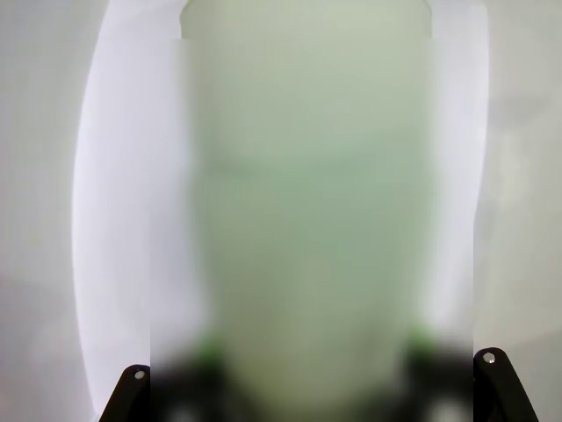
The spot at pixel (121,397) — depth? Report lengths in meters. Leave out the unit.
0.074
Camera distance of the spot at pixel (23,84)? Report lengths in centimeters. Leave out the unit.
17.5
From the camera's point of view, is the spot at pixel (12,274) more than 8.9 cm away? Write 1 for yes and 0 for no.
1
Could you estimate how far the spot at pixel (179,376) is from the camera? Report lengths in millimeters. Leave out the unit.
89
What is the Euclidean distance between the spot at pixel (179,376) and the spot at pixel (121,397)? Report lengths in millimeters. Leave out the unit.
21
